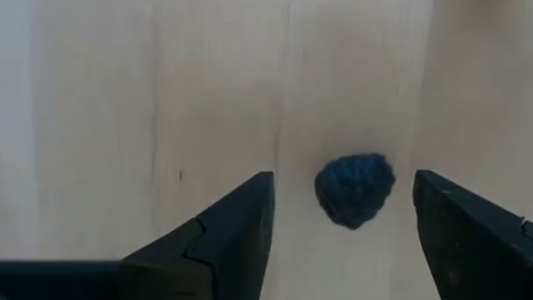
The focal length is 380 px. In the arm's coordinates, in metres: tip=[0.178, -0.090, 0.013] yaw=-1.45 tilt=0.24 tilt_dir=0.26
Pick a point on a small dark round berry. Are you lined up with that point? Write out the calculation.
Small dark round berry: pixel (354, 188)
Spot straight below the gripper: (334, 187)
Error right in the image ≈ 0.005 m
Error up in the image ≈ 0.000 m
Image right, in the arm's axes = (cos(yaw), sin(yaw)) = (cos(-1.45), sin(-1.45)) = (0.121, -0.993)
Image up, in the arm's axes = (-sin(yaw), cos(yaw)) = (0.993, 0.121)
Move = error right × image right + error up × image up = 0.005 × (0.121, -0.993) + 0.000 × (0.993, 0.121) = (0.001, -0.005) m
Target = tip + move = (0.178, -0.090) + (0.001, -0.005) = (0.179, -0.095) m
Distance to move = √(0.001² + (-0.005)²) = 0.005 m
Lined up (within 0.02 m)? 0.005 < 0.02, so yes
